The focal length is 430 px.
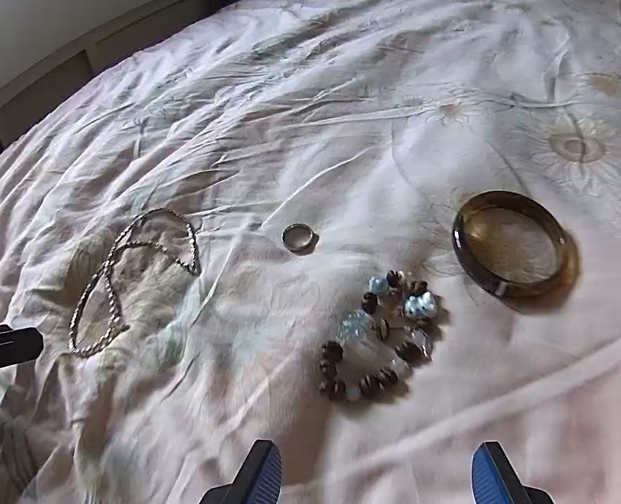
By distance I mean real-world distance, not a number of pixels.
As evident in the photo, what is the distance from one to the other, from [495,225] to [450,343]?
3.51 inches

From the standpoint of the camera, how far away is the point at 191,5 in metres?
1.695

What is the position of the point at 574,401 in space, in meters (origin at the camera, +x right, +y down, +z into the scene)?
(0.126, 0.068, 0.166)

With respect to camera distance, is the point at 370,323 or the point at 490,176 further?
the point at 490,176

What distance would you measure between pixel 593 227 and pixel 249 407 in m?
0.240

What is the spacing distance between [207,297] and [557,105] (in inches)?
14.75

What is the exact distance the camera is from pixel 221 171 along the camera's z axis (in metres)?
0.344

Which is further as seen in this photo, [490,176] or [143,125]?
[143,125]

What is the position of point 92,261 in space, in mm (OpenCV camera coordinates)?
(-170, 0, 302)

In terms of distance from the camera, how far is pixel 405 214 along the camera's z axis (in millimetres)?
268

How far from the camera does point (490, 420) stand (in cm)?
17.3

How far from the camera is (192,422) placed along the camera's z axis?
0.203 metres

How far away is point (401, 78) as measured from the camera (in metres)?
0.442

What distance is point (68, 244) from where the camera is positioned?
34.9 centimetres

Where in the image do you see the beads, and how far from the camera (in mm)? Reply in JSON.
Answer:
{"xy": [382, 346], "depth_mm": 213}

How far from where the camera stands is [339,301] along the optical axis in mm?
232

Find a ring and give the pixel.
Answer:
[300, 238]

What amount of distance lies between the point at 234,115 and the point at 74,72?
4.624ft

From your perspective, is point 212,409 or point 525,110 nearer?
point 212,409
